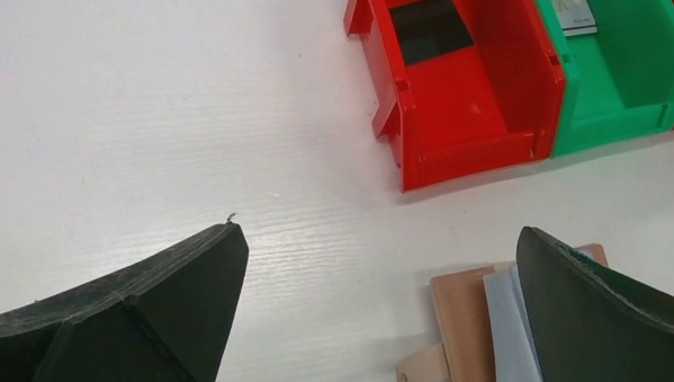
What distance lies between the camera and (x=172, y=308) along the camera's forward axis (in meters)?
0.108

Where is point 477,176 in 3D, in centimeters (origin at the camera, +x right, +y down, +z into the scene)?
(11.0, -1.1, 37.1)

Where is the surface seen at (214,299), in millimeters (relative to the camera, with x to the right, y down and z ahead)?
(-31, 28, 130)

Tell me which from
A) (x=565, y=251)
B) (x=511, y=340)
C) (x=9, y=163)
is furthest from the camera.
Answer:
(x=9, y=163)

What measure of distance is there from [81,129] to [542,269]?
1.063ft

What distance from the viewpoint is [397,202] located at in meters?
0.358

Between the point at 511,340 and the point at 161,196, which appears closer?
the point at 511,340

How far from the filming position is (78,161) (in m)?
0.340

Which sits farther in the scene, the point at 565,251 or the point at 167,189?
the point at 167,189

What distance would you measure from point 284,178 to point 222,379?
0.445 feet

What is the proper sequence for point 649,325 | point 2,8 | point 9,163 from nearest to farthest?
point 649,325 < point 9,163 < point 2,8

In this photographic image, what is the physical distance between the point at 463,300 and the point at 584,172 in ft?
0.542

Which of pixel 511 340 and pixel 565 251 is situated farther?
pixel 511 340

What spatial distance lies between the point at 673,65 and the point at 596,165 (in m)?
0.096

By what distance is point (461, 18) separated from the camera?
0.405 meters

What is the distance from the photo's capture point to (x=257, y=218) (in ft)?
1.127

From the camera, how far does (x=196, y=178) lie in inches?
13.63

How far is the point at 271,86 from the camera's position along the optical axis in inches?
14.59

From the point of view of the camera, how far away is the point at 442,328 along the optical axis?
12.28 inches

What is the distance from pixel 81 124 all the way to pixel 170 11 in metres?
0.105

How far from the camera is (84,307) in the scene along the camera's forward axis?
0.088 m

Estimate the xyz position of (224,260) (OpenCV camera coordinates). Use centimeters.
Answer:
(-3.0, 1.9, 13.7)

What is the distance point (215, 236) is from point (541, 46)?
0.907 ft
